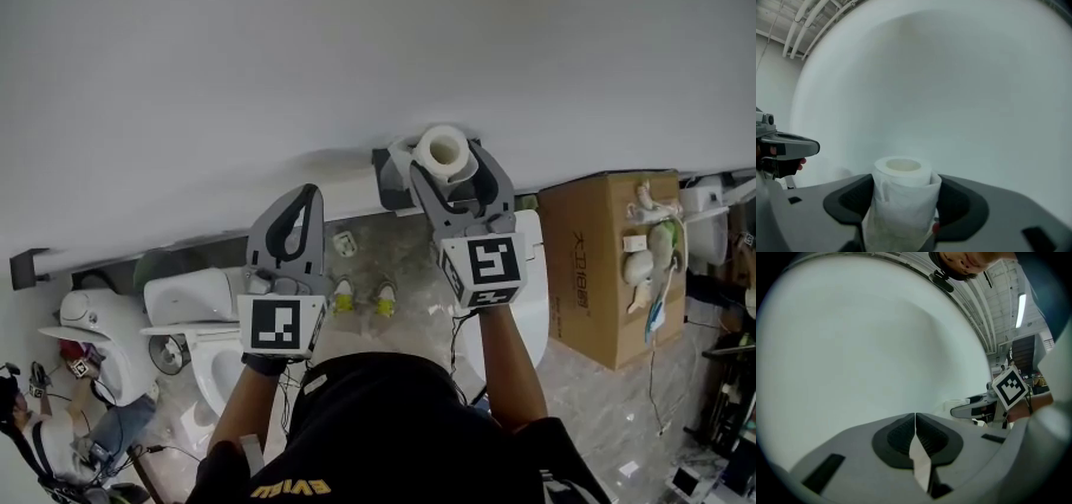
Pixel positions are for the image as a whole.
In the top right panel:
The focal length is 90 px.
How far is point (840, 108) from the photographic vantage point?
19.9 centimetres

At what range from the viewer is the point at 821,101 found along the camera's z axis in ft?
0.776

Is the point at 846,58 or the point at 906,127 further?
the point at 846,58

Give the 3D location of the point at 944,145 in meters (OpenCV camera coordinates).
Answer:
(0.044, 0.027, 0.127)

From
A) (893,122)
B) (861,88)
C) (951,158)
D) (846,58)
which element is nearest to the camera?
(951,158)

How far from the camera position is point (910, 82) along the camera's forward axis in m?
0.150

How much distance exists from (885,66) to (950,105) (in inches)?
6.05

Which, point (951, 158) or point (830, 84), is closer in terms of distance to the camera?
point (951, 158)

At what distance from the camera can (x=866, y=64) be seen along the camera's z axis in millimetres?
189

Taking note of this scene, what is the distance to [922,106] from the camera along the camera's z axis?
141mm

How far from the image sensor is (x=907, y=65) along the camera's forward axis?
0.156 m

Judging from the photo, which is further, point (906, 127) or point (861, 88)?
point (861, 88)

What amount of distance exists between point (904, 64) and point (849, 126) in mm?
180

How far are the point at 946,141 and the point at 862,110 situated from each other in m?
0.171

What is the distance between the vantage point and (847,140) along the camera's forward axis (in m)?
0.179

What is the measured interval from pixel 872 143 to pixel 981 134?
17.9 centimetres

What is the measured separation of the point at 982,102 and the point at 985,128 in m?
0.039

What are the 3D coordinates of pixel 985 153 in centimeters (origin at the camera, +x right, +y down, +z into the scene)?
(10.3, 3.8, 11.1)

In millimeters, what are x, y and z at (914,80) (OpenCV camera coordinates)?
(1, -78, 149)

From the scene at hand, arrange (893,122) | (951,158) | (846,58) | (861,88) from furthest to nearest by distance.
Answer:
1. (846,58)
2. (861,88)
3. (893,122)
4. (951,158)

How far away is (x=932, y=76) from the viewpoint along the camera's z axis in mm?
142

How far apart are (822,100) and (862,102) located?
23.2cm

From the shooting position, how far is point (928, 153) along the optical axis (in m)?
0.131
